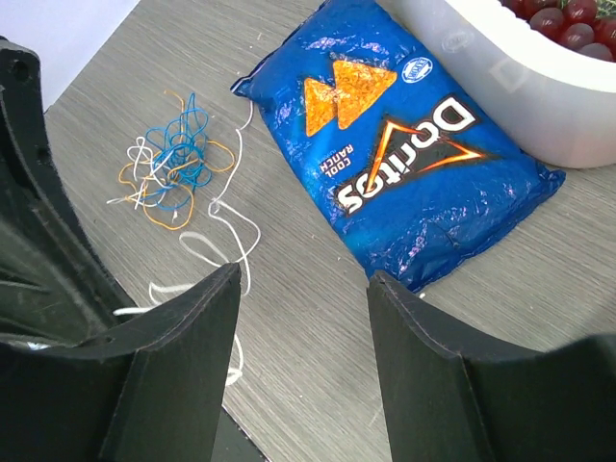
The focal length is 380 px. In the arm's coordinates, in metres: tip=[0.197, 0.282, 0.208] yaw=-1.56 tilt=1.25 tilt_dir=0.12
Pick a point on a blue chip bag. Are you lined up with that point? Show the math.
Blue chip bag: at (416, 178)
Where the gripper would land, going straight down: (379, 325)
Error right in the picture ≈ 0.043 m
Error up in the picture ≈ 0.114 m
Picture right, in the arm's axes = (cos(yaw), sin(yaw)) = (cos(-1.56), sin(-1.56)) = (0.011, -1.000)
Picture up, in the arm's axes = (-sin(yaw), cos(yaw)) = (1.000, 0.011)
Move = error right · picture right + error up · picture up = 0.043 · (0.011, -1.000) + 0.114 · (1.000, 0.011) = (0.114, -0.042) m
Goal = tip + move = (0.197, 0.282) + (0.114, -0.042) = (0.311, 0.240) m
Length of the move = √(0.114² + (-0.042)²) = 0.121 m
Lined up (within 0.02 m)? 0.121 ≥ 0.02, so no
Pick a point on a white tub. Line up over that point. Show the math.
White tub: at (549, 95)
Where the gripper would land, going straight down: (379, 325)
Error right in the picture ≈ 0.127 m
Error up in the picture ≈ 0.120 m
Picture right, in the arm's axes = (cos(yaw), sin(yaw)) = (cos(-1.56), sin(-1.56)) = (0.011, -1.000)
Picture up, in the arm's axes = (-sin(yaw), cos(yaw)) = (1.000, 0.011)
Move = error right · picture right + error up · picture up = 0.127 · (0.011, -1.000) + 0.120 · (1.000, 0.011) = (0.121, -0.126) m
Goal = tip + move = (0.197, 0.282) + (0.121, -0.126) = (0.318, 0.156) m
Length of the move = √(0.121² + (-0.126)²) = 0.175 m
Already lined up (within 0.02 m)? 0.175 ≥ 0.02, so no
